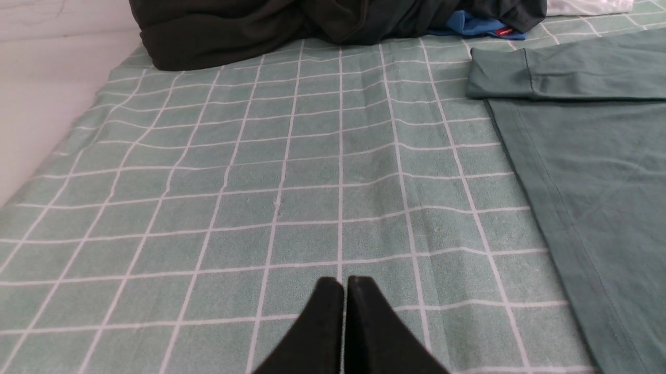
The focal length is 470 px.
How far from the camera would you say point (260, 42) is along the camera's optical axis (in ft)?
1.868

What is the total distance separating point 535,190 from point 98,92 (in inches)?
18.92

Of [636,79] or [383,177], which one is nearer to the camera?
[383,177]

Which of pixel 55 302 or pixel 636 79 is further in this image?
pixel 636 79

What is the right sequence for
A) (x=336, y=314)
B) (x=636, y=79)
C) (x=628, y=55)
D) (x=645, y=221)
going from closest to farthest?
(x=336, y=314) < (x=645, y=221) < (x=636, y=79) < (x=628, y=55)

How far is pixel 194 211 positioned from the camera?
35.6 centimetres

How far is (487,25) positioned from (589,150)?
24.3cm

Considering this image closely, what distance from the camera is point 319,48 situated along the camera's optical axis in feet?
1.885

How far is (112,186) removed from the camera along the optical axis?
393mm

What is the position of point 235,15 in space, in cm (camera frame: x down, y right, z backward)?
(-21.1, -11.8, -56.1)

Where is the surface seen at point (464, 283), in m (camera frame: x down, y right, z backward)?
(0.053, 0.075, -0.275)

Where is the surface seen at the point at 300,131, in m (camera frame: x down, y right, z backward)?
(-0.056, -0.032, -0.430)

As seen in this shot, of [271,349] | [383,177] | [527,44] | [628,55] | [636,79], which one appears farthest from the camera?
[527,44]

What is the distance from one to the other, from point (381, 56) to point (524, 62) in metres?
0.151

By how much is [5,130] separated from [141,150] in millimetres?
209

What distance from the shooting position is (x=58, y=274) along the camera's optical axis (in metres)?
0.319

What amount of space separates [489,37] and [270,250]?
0.385m

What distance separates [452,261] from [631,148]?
0.595 feet

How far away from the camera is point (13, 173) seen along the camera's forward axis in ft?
1.468

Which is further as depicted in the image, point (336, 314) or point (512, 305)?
point (512, 305)

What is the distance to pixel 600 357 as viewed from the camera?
0.760ft

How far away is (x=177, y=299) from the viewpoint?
290 millimetres

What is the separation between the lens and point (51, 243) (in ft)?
1.131
